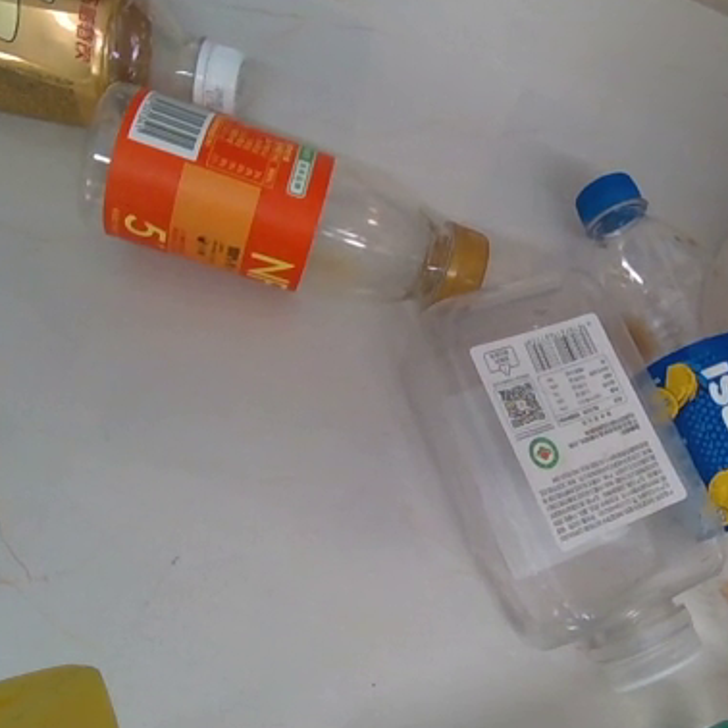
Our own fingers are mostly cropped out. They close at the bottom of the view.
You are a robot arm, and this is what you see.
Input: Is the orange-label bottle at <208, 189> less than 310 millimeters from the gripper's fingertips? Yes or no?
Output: Yes.
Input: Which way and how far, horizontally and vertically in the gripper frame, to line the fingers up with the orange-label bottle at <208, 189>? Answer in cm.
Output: Left 10.1 centimeters / up 2.9 centimeters.
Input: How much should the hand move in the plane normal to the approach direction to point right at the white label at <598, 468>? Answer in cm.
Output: Right 4.3 centimeters / down 7.0 centimeters.
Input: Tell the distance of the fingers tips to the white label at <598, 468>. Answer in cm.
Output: Approximately 20.1 centimeters.
